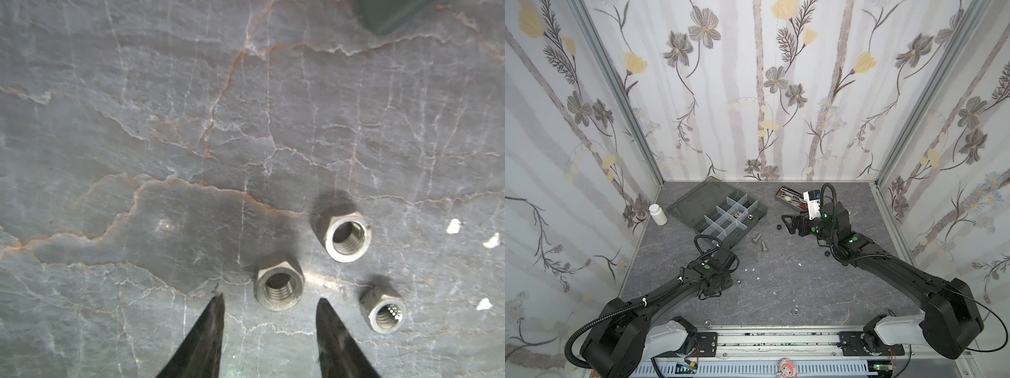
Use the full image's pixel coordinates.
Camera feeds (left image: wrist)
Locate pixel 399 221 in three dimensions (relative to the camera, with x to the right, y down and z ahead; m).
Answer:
(0.083, 0.017, 0.112)

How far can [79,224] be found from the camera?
0.108 m

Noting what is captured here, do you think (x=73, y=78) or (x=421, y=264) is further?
(x=421, y=264)

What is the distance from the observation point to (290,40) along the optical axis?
9.4 centimetres

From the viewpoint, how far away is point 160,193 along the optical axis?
10.6cm

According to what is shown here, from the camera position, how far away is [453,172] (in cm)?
10.7

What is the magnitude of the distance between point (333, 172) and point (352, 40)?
0.191 feet

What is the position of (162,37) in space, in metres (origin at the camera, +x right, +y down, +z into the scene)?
(-0.038, -0.061, 0.093)

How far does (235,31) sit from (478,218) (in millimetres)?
163

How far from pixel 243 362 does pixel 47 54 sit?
0.561 ft

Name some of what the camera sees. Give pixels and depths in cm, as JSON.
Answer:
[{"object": "silver nut", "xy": [279, 287], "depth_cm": 11.6}, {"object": "tabletop", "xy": [156, 131], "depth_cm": 10.1}]

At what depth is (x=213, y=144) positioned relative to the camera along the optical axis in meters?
0.102

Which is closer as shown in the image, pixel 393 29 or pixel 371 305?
pixel 393 29

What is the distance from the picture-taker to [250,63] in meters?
0.096

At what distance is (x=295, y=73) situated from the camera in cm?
9.7

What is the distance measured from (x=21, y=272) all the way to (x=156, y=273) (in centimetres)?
6.1

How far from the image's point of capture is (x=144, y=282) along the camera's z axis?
0.377 feet
